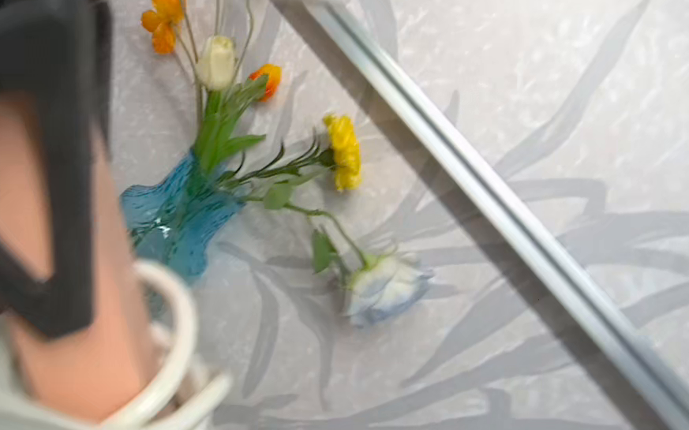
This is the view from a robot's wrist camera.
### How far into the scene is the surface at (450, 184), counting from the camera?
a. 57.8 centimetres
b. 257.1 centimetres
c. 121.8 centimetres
a

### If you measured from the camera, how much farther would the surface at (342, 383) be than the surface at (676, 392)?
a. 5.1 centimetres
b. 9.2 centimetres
b

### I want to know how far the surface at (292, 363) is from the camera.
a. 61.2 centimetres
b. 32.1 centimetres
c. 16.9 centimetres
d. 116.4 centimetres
a

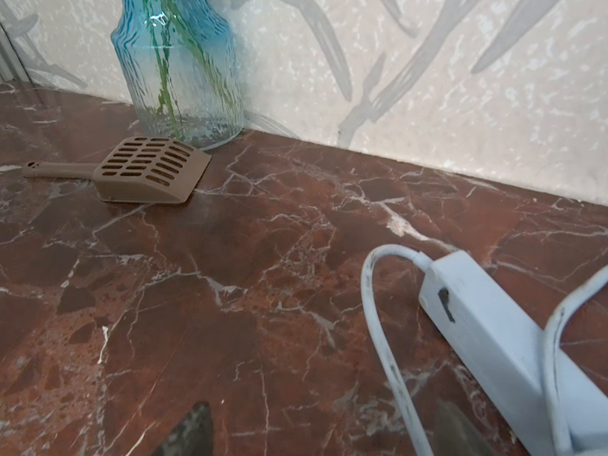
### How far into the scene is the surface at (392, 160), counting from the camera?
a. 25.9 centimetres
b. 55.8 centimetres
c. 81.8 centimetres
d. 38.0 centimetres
d

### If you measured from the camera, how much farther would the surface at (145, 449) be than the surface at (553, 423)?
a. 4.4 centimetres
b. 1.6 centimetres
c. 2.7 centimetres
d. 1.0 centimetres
a

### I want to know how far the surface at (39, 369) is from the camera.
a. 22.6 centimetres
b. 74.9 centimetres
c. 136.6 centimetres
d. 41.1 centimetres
a

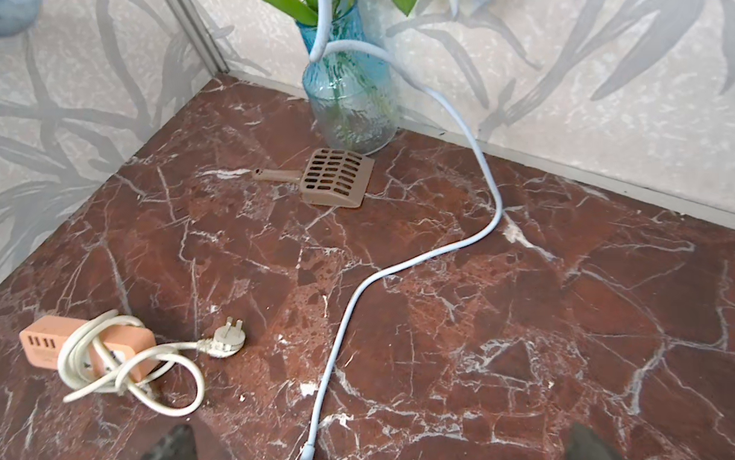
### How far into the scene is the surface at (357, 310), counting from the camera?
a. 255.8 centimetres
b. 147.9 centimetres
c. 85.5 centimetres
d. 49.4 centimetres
d

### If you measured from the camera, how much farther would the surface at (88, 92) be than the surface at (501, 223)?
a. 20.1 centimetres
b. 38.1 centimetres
a

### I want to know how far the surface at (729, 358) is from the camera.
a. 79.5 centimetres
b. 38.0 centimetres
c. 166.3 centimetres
b

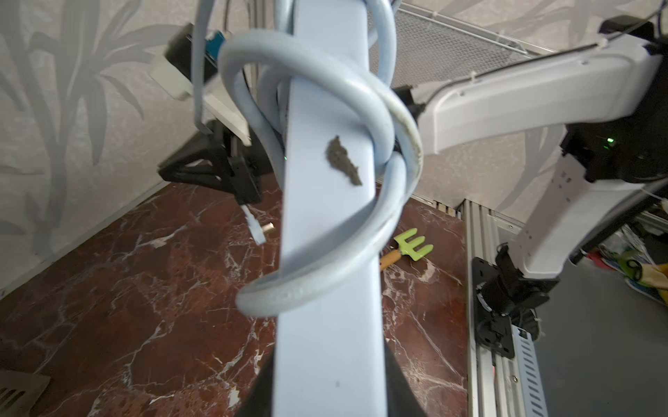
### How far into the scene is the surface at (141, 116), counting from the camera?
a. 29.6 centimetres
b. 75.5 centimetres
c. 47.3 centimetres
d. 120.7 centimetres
c

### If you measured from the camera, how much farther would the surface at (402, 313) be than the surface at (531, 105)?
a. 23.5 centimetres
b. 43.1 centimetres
a

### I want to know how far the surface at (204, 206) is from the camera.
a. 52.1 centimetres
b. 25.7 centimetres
a

